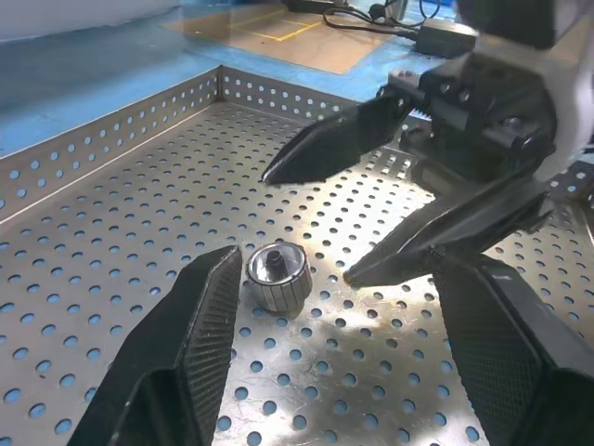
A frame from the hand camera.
What depth does the camera see the spot at pixel (x=301, y=333) at, in centimetres? Just the number.
=> 19.4
How far into the scene is the spot at pixel (x=289, y=216), counting from the camera, in centimetres? Just the number.
=> 26.9
How much distance separates the camera from the spot at pixel (x=551, y=321), in centimetres? Just the number.
=> 6.5
The spot at pixel (x=51, y=346) and the spot at pixel (x=304, y=47): how much farther off is the second one, in centimetres? Just the number.
=> 43.6
distance camera the spot at pixel (x=394, y=177)
(in centimetres) Just the number.
=> 32.2
depth of the spot at pixel (x=522, y=14)
(in centimetres) Just the number.
=> 11.5
How far does the spot at pixel (x=304, y=47) sit from the spot at pixel (x=289, y=216), in centimetres? Just the number.
=> 45.3
